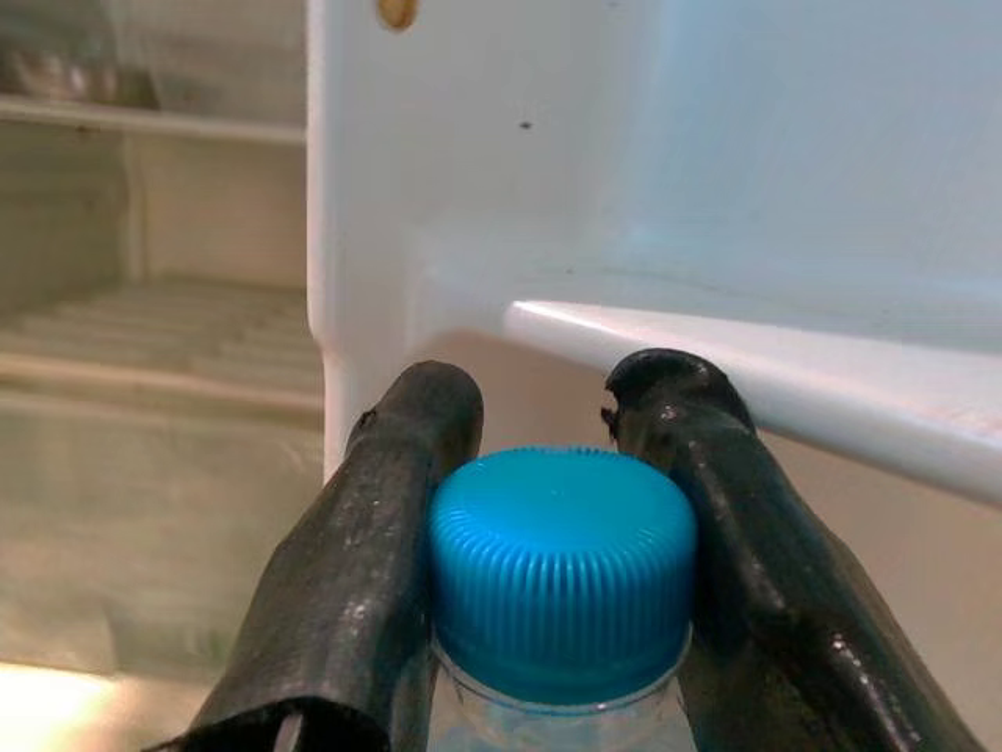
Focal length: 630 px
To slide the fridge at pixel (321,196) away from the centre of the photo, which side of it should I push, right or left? right
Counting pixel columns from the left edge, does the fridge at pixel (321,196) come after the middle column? no
